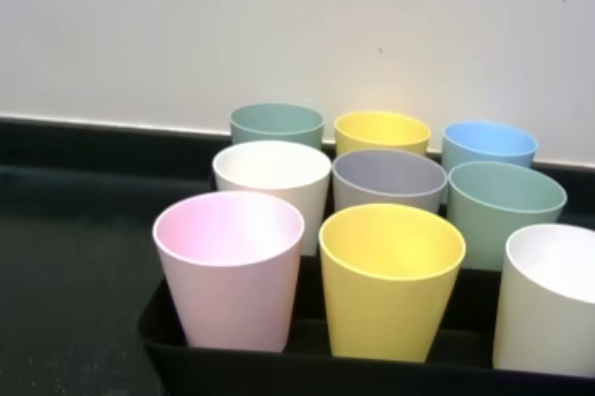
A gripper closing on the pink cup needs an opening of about 6 cm.
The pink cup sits 24 cm from the camera.
